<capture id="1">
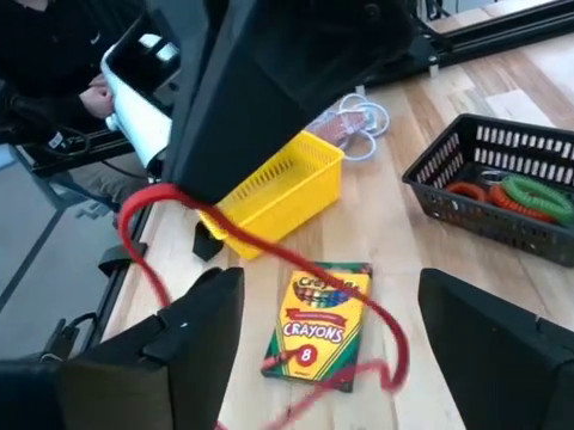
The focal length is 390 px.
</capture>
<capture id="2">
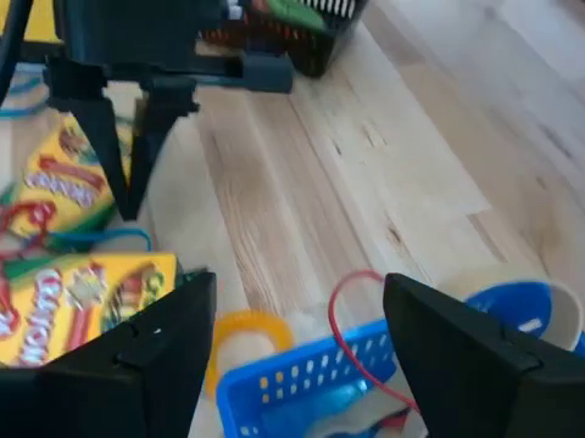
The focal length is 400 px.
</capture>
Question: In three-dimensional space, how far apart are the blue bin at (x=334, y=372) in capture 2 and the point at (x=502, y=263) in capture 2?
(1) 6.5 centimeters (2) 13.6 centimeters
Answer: 2

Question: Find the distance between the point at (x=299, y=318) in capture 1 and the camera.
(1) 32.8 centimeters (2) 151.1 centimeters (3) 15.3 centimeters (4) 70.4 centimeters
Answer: 1

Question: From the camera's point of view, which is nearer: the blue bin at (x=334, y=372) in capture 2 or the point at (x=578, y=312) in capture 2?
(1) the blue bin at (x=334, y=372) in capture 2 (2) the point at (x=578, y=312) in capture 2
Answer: 2

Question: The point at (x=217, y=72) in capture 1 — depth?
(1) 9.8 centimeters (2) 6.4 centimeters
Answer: 1

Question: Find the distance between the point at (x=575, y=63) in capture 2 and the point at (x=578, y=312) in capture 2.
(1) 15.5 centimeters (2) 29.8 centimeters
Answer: 2

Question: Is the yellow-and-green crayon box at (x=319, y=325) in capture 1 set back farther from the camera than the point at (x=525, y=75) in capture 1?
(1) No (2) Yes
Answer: 1

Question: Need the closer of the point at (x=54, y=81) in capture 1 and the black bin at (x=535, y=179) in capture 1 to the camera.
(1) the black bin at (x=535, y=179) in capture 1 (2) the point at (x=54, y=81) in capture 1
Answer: 1

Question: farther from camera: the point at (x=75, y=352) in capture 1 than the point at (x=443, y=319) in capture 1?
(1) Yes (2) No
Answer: 1

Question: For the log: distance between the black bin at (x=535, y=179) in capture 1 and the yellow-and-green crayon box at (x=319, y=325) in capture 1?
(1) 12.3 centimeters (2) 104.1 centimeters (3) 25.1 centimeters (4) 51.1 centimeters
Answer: 3

